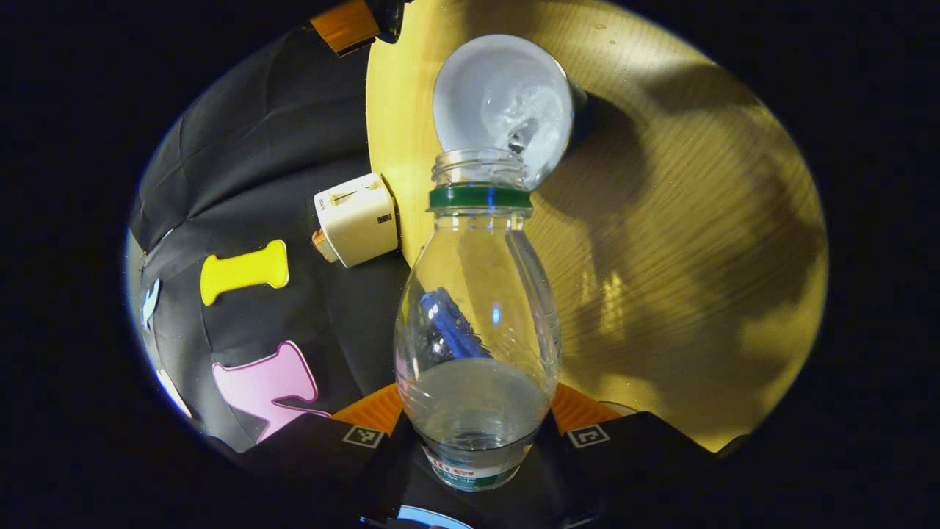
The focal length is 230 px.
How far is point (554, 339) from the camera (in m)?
0.08
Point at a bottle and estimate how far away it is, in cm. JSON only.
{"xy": [478, 336], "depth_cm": 7.2}
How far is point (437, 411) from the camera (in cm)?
7.5
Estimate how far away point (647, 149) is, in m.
0.08
